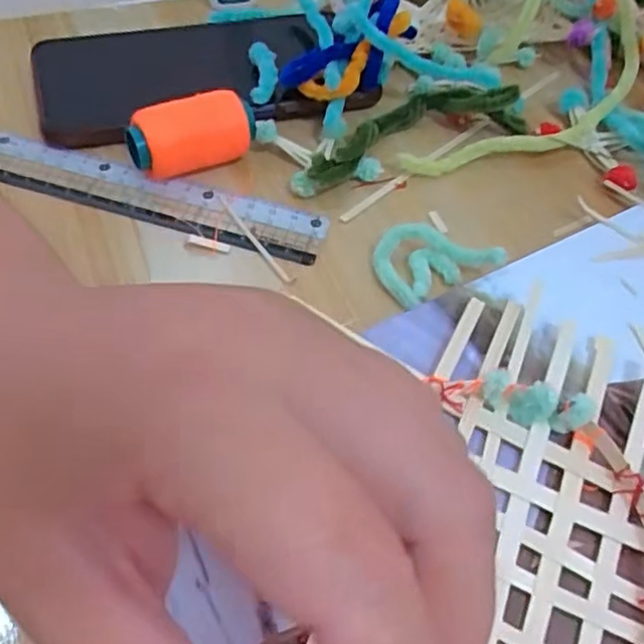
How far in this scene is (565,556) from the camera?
199 mm

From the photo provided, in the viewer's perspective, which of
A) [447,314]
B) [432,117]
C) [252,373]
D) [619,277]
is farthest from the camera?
[432,117]

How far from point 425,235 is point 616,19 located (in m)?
0.197

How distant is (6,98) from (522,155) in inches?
10.08

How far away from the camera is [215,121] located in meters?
0.284

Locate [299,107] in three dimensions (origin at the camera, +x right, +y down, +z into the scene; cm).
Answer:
(-1.1, -10.6, 32.4)

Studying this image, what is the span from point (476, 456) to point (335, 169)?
14.3 cm

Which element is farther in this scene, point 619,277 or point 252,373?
point 619,277

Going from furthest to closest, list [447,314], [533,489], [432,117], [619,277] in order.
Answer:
[432,117], [619,277], [447,314], [533,489]

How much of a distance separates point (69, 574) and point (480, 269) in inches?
7.98

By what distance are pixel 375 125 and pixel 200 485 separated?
10.19 inches

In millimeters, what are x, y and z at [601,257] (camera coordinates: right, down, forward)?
(119, -28, 278)

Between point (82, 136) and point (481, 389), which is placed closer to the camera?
point (481, 389)

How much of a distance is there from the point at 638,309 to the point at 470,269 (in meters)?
0.068

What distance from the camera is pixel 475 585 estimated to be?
0.102m

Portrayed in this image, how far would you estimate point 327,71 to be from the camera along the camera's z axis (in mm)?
310

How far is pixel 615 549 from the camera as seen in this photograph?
201 millimetres

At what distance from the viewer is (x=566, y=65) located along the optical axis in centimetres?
37.3

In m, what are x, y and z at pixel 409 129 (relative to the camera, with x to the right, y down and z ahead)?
(0.044, -0.097, 0.331)

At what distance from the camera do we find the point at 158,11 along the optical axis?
39.4 centimetres

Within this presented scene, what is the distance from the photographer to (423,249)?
274mm

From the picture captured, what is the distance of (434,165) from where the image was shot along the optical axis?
309 mm
